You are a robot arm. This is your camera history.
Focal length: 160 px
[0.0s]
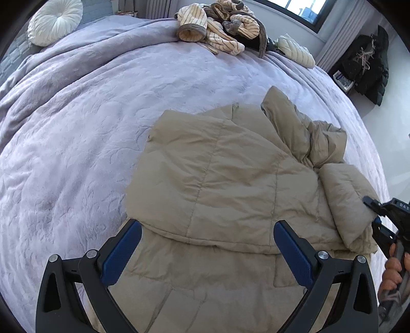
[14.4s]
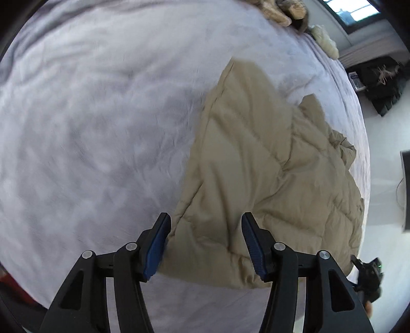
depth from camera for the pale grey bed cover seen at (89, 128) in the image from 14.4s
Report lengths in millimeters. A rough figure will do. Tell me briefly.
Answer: I'd estimate 144 mm.
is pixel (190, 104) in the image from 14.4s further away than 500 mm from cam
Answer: no
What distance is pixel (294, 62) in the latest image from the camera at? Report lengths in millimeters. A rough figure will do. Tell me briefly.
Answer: 351 mm, roughly.
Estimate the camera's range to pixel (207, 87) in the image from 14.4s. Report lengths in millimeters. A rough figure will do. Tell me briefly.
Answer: I'd say 215 mm.
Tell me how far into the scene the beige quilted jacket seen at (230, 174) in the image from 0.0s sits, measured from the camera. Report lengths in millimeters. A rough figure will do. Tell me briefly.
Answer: Depth: 191 mm.
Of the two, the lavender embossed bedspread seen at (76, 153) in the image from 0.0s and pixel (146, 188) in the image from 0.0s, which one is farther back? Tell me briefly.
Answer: Looks like the lavender embossed bedspread seen at (76, 153) in the image from 0.0s.
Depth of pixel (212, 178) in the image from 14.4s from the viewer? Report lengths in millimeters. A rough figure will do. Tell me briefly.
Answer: Looks like 147 mm.
